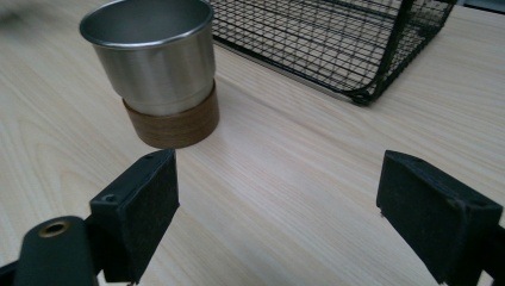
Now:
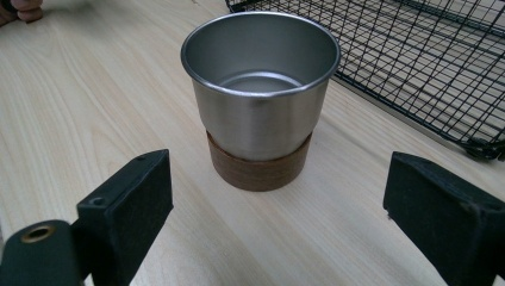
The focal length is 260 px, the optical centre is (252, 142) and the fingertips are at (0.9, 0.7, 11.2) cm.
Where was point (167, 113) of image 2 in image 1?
[96, 100]
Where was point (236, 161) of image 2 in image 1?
[147, 118]
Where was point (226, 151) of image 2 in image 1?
[140, 112]
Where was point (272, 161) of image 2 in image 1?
[180, 114]
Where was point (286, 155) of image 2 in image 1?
[193, 107]
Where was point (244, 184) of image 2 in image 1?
[161, 142]
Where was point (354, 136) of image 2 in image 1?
[263, 99]
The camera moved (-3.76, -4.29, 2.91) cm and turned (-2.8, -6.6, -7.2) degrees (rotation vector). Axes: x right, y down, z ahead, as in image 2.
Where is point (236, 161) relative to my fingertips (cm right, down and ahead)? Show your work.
In image 1: (147, 118)
Lens distortion: small
With the camera's turn undone = (147, 118) rotated by (2.8, 6.6, 7.2) degrees = (184, 96)
Disparity in y = 96 − 161 = -65 px
Pixels from centre = 96 − 142 = -46 px
Depth = (focal length × move down − pixels from centre × move ahead) / disparity = (260 × (-4.29) − (-46) × 2.91) / (-65) = (-1115.4 − (-133.86)) / (-65) = -981.54 / (-65) = 15.1 cm
Right of the camera = (x − centre x) × depth / focal length = (236 − 252) × 15.1 / 260 = -0.9 cm
Down from the camera = (y − centre y) × depth / focal length = (161 − 142) × 15.1 / 260 = 1.1 cm
Offset = (right, down, depth) − fingertips = (-0.9, 1.1, 15.1) − (0.9, 0.7, 11.2) = (-1.8, 0.4, 3.9) cm
Would the fingertips close on that exact spot? no
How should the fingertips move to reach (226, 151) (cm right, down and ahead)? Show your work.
In image 1: (140, 112)
Lens distortion: small
With the camera's turn undone = (140, 112) rotated by (2.8, 6.6, 7.2) degrees = (178, 89)
Disparity in y = 89 − 151 = -62 px
Pixels from centre = 89 − 142 = -53 px
Depth = (focal length × move down − pixels from centre × move ahead) / disparity = (260 × (-4.29) − (-53) × 2.91) / (-62) = (-1115.4 − (-154.23)) / (-62) = -961.17 / (-62) = 15.5 cm
Right of the camera = (x − centre x) × depth / focal length = (226 − 252) × 15.5 / 260 = -1.6 cm
Down from the camera = (y − centre y) × depth / focal length = (151 − 142) × 15.5 / 260 = 0.5 cm
Offset = (right, down, depth) − fingertips = (-1.6, 0.5, 15.5) − (0.9, 0.7, 11.2) = (-2.5, -0.2, 4.3) cm
Would the fingertips close on that exact spot? no
